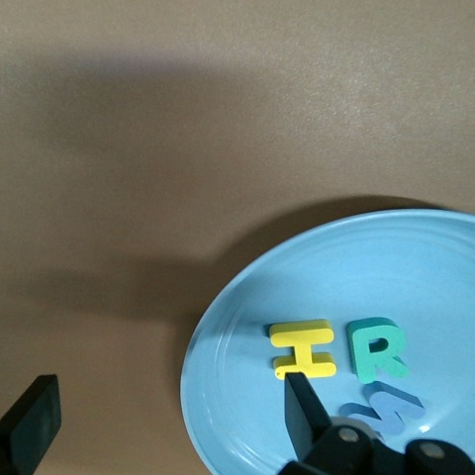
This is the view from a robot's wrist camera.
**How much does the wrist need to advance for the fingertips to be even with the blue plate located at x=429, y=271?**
22 mm.

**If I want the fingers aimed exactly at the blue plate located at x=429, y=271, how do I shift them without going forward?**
Right by 122 mm and up by 42 mm.

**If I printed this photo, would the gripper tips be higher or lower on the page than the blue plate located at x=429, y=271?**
Lower.

